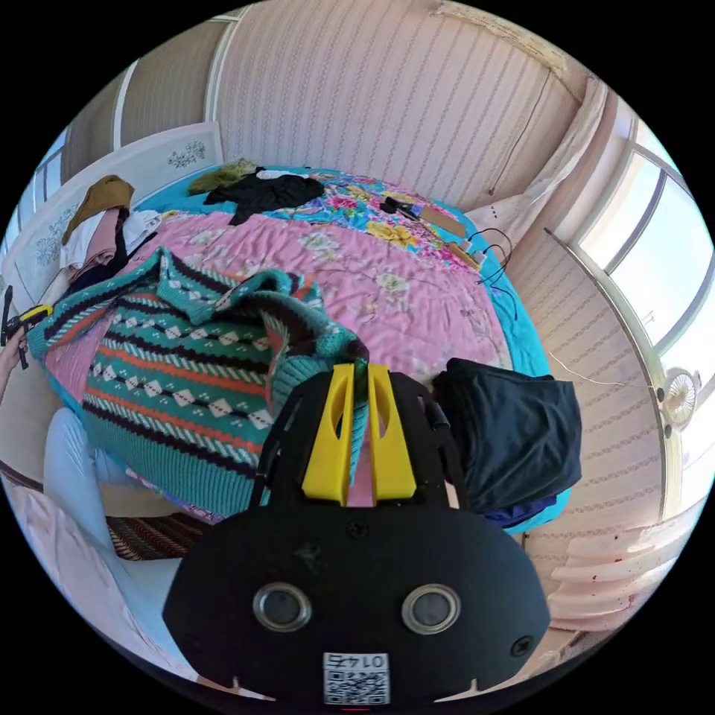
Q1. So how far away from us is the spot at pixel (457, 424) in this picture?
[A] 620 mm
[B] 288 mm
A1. B

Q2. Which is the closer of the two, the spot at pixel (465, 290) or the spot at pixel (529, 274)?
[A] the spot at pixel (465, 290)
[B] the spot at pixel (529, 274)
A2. A

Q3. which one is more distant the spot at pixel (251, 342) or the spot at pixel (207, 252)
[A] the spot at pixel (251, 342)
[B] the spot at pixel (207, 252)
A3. B

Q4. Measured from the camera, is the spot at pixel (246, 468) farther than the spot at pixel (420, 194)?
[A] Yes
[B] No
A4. B

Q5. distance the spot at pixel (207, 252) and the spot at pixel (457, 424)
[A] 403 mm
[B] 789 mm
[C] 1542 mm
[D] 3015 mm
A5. B

